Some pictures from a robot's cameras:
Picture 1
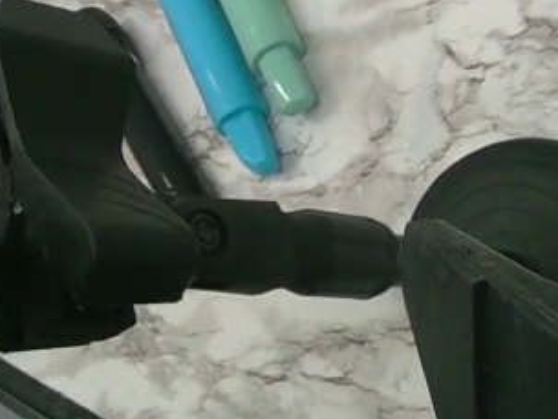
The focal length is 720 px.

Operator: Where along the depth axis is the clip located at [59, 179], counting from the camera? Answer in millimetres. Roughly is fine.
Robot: Depth: 139 millimeters.
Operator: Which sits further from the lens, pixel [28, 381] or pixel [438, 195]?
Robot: pixel [28, 381]
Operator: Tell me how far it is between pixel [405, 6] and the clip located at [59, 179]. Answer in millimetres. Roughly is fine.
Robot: About 261 millimeters.
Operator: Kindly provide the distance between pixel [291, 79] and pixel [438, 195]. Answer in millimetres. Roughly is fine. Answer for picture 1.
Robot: About 104 millimeters, straight-line.
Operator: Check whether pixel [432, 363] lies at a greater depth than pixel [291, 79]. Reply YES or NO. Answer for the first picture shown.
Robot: NO.
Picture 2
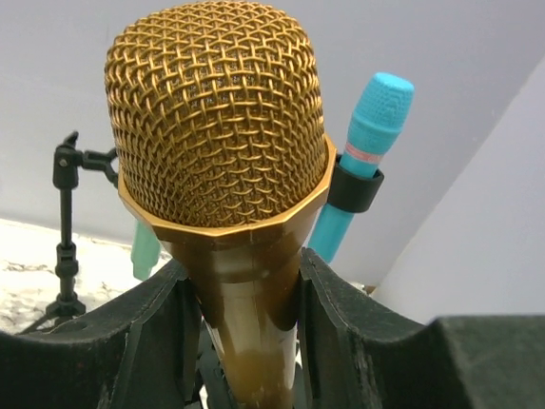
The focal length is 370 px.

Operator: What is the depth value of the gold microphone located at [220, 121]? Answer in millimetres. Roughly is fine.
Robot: I'd estimate 69 millimeters.
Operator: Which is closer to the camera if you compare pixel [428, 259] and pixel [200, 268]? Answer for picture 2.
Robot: Looks like pixel [200, 268].
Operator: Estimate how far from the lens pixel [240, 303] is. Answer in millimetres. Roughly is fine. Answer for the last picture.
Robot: Pixel [240, 303] sits about 105 millimeters away.
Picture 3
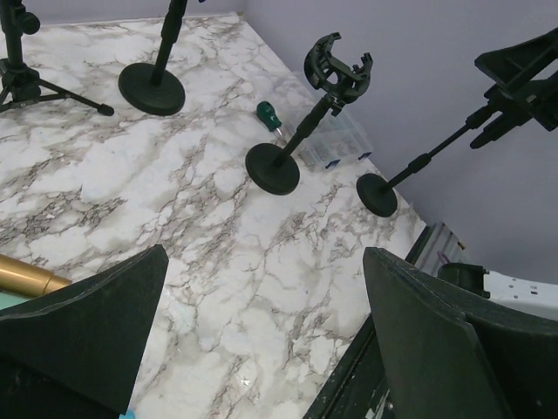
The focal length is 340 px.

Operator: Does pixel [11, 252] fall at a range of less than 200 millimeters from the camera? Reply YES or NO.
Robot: NO.
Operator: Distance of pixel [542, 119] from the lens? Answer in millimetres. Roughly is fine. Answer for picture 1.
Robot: It's 305 millimeters away.
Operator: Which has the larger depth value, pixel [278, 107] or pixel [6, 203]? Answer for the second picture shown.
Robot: Pixel [6, 203] is farther.
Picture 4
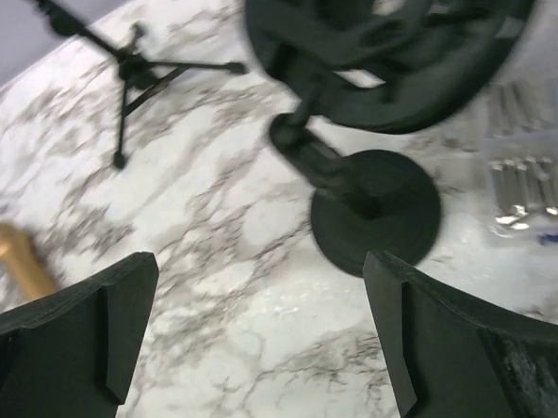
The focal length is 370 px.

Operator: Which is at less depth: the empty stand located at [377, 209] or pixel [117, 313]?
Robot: Pixel [117, 313], I think.
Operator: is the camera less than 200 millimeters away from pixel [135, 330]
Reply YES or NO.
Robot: YES.
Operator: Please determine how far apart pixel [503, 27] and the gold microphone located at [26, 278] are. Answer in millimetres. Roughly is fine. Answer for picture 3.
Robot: Just about 824 millimeters.
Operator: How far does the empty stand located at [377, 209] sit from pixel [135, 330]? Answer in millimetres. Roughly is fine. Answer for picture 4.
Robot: They're about 220 millimeters apart.
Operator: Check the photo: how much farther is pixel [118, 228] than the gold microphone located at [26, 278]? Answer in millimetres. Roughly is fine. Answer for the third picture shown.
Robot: The gap is 102 millimeters.
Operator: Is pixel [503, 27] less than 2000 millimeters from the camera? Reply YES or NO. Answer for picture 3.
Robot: YES.
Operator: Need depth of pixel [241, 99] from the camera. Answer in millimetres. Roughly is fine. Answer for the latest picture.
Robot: 400 millimeters or so.
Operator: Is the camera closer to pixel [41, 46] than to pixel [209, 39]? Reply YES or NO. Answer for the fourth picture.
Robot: NO.
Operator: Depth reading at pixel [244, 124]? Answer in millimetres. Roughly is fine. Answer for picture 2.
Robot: The camera is 70 millimeters from pixel [244, 124].
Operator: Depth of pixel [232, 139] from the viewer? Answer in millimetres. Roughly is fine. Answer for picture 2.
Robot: Depth: 71 millimeters.
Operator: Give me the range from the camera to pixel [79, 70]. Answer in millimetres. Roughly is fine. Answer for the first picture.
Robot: 154 millimeters.
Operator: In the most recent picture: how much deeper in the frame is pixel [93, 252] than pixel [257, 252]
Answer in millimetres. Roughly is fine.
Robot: Something like 90 millimeters.
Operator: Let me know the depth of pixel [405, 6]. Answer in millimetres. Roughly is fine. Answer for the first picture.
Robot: Around 358 millimeters.
